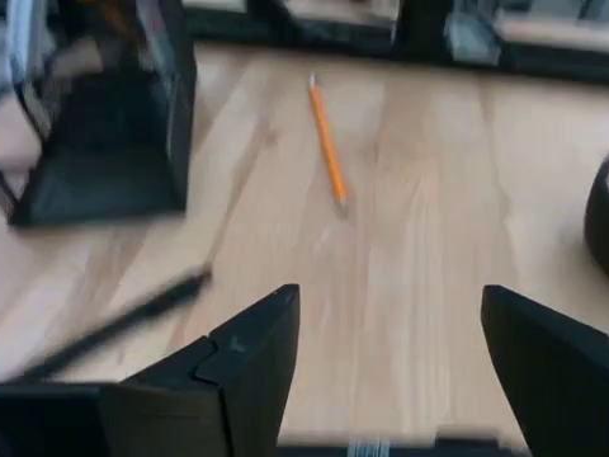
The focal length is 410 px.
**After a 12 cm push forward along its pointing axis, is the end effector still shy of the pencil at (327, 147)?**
yes

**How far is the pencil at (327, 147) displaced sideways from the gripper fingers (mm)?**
29 mm left

